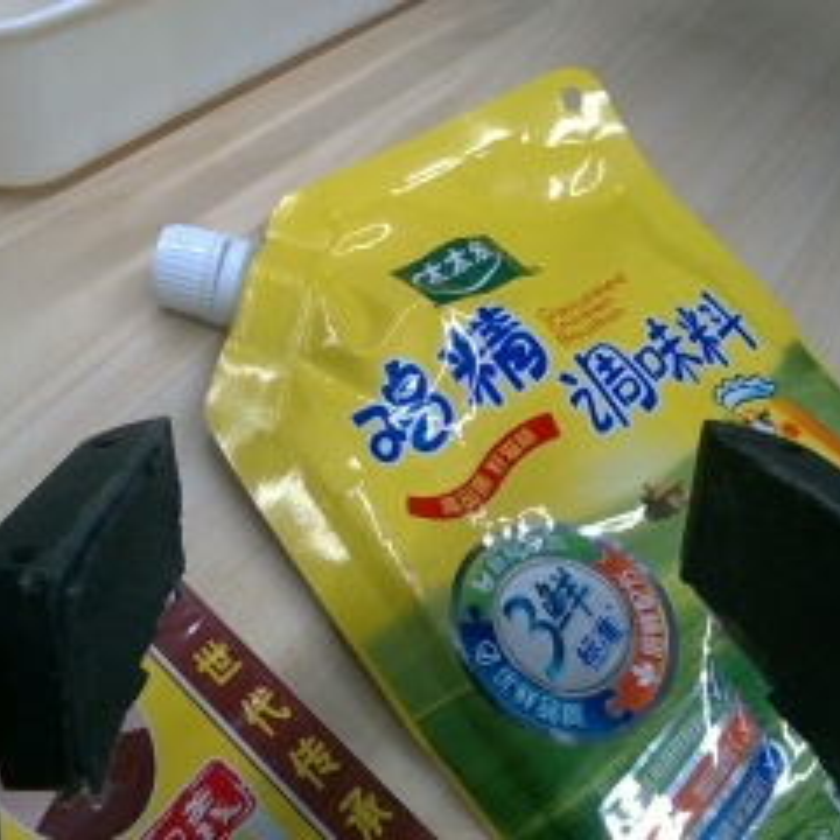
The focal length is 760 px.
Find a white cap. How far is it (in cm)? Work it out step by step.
Pixel: (197, 274)
Edge pixels: (155, 259), (239, 283)
Size in the image = √((239 − 155)² + (283 − 259)²) = 87 px
Physical size ≈ 2.0 cm
Distance from the camera = focal length × physical size ÷ size in the image = 760 × 2.0 ÷ 87 = 17.5 cm
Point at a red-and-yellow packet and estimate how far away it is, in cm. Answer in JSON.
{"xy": [204, 771], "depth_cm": 11.5}
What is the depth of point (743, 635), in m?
0.09
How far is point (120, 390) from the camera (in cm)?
17.3
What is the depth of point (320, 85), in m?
0.24
